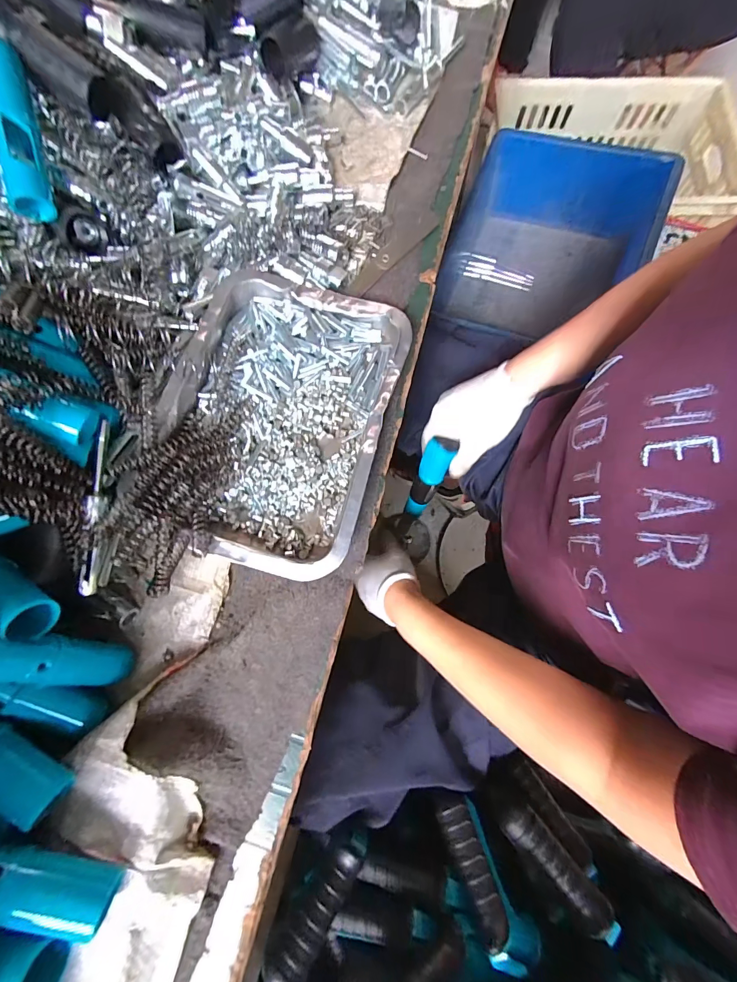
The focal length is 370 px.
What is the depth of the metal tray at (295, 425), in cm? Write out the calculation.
Edge pixels: (315, 289), (232, 563)
Physical span ≈ 25.0 cm
Apparent span = √((315 - 232)² + (563 - 289)²) = 286 px
Distance from the camera = focal length × physical span / apparent span = 370 × 25.0 / 286 = 32.3 cm
